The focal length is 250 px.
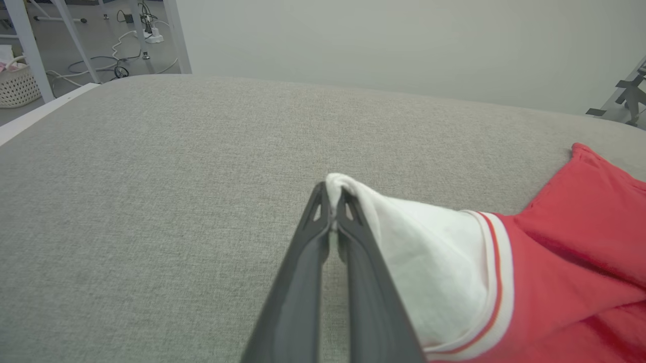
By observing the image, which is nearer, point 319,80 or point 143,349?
point 143,349

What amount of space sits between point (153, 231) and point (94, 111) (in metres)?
0.230

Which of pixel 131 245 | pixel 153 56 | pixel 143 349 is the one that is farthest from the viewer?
pixel 153 56

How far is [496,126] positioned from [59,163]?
0.514 m

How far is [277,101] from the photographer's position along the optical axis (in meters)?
0.333

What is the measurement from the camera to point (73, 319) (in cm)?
13.5

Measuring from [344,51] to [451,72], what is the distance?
0.935ft

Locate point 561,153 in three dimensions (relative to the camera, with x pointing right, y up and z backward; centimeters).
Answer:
(31.3, 2.5, -31.0)

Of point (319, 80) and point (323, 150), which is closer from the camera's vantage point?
point (323, 150)

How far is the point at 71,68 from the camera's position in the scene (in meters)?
1.178

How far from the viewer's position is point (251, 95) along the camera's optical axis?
1.133 feet

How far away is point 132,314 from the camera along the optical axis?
0.463 ft

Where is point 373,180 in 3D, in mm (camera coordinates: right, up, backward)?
(49, -8, -234)

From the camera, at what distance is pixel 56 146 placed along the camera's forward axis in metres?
0.241

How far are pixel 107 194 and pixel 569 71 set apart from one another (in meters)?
0.974

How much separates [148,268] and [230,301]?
2.44 inches

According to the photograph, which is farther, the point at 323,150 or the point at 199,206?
the point at 323,150

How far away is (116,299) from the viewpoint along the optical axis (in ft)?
0.477

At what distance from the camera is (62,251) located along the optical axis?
0.527 ft

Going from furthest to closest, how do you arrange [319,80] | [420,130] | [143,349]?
[319,80]
[420,130]
[143,349]

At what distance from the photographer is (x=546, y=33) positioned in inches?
21.98

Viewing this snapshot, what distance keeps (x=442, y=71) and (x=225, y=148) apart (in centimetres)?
60.6

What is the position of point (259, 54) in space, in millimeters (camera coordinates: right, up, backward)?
(-158, 294, -610)
